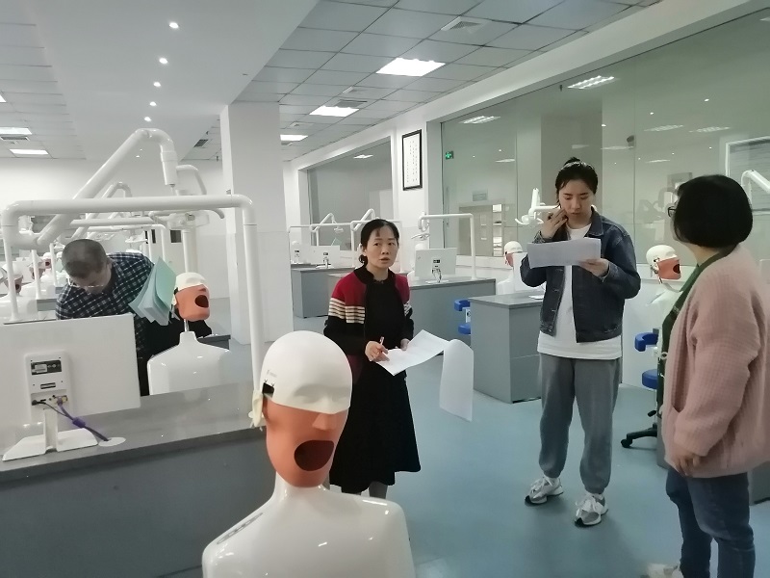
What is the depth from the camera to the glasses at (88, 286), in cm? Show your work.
Opposite edges: (67, 283), (107, 284)
Actual span parallel to the image plane ~ 16.7 cm
Span in the image = sqrt((107 - 67)**2 + (284 - 283)**2) = 40 px
Focal length ~ 580 px
Distance = focal length * actual span / span in the image = 580 * 16.7 / 40 = 242.2 cm
